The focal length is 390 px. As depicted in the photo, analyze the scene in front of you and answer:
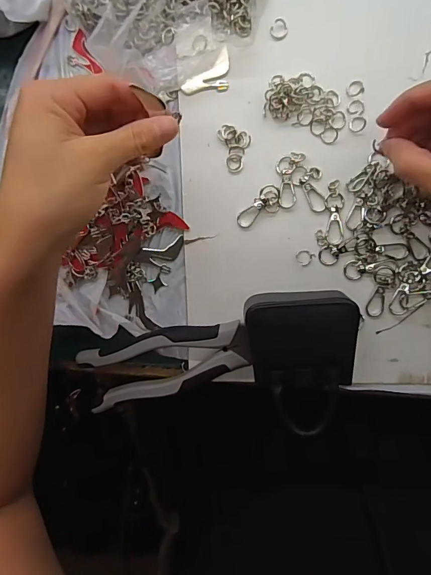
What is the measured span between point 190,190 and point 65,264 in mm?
126

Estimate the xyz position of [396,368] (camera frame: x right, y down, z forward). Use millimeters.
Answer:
(142, 64, 303)

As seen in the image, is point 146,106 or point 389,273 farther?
point 389,273

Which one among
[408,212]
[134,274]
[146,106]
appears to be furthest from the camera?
[134,274]

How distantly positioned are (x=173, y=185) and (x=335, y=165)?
12.8 cm

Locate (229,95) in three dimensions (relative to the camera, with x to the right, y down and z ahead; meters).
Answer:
(0.011, -0.151, 0.303)

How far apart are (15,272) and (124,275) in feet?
0.388

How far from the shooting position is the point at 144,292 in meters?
0.326

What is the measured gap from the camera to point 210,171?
0.311m

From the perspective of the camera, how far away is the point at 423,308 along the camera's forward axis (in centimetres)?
29.8

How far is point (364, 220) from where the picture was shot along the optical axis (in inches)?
11.62

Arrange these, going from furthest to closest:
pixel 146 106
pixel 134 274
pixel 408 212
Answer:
1. pixel 134 274
2. pixel 408 212
3. pixel 146 106

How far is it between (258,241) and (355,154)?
98 millimetres

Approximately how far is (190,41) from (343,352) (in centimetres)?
25.9

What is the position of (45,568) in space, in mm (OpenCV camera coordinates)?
(-109, 180, 247)

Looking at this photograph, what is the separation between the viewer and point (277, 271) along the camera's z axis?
1.017 ft

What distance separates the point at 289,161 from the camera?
299 mm

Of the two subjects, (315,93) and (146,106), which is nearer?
(146,106)

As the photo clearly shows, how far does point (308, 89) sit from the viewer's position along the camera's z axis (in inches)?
11.46

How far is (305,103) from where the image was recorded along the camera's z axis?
293 millimetres

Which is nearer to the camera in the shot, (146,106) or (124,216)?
(146,106)

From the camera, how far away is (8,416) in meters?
0.256

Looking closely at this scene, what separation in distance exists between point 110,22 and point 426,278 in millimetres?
292
